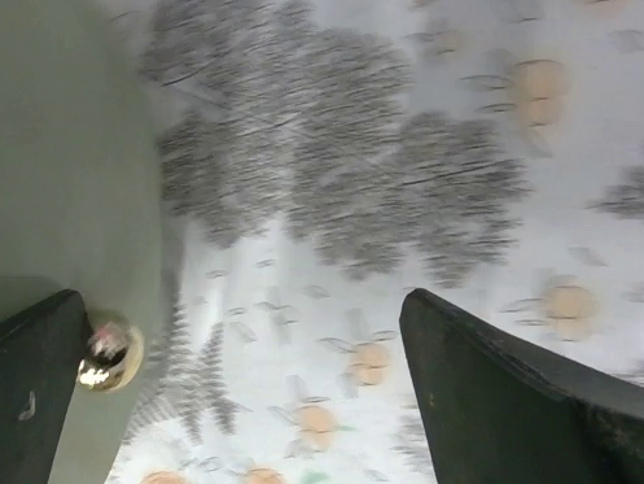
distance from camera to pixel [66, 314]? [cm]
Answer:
12.7 cm
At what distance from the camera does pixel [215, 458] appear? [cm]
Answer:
23.2 cm
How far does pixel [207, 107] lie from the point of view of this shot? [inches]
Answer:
7.2 in
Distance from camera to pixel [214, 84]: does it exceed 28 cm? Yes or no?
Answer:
no
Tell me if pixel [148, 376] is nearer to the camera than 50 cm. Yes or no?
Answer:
yes
